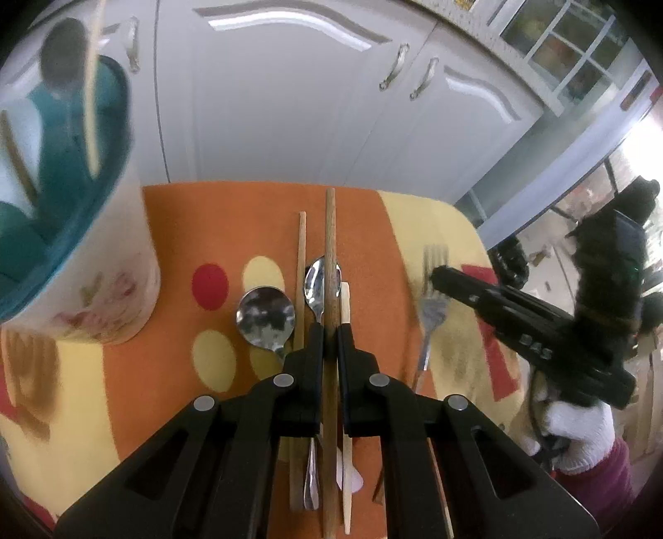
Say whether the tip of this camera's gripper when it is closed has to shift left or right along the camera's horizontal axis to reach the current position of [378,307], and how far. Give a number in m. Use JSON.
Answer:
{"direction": "right", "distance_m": 0.042}

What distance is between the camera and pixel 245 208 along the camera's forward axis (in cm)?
20.7

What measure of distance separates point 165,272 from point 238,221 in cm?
7.3

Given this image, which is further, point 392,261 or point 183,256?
point 392,261

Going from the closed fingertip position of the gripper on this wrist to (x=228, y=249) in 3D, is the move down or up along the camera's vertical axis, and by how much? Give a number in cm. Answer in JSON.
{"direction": "up", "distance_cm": 5.1}

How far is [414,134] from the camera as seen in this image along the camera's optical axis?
20.09 inches

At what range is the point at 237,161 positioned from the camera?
50.4cm

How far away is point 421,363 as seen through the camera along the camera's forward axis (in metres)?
0.20

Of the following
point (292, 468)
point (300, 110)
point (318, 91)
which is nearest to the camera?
point (292, 468)

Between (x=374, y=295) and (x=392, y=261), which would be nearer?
(x=374, y=295)

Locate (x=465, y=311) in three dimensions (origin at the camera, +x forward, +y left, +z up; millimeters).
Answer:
(239, -145, -43)

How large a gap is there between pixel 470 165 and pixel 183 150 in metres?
0.76

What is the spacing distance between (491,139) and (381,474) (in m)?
0.76

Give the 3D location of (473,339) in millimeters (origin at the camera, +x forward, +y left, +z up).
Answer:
(226, -151, -71)

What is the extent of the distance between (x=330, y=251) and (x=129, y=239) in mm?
105

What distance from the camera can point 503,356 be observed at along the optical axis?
9.12 inches

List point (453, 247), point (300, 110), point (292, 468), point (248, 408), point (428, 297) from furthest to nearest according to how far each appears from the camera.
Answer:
point (300, 110) > point (453, 247) > point (428, 297) > point (292, 468) > point (248, 408)

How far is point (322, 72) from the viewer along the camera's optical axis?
13.51 inches

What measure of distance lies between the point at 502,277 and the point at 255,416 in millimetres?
924

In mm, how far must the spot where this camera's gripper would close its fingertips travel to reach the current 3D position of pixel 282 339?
42

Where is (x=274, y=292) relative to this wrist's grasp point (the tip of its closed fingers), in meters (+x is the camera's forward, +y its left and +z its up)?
(0.032, 0.034, 0.021)

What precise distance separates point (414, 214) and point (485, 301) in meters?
0.16

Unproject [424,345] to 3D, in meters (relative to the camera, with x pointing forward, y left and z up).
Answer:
(0.205, -0.085, -0.065)

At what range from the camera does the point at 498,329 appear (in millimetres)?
121

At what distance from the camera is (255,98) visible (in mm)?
369

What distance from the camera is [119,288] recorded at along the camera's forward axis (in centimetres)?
8.9

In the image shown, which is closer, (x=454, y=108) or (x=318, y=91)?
(x=318, y=91)
